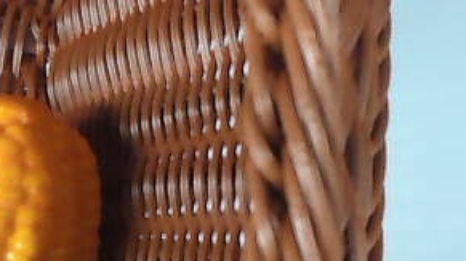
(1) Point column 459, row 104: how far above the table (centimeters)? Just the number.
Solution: 0.0
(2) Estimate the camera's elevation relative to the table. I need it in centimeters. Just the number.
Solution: 29.2
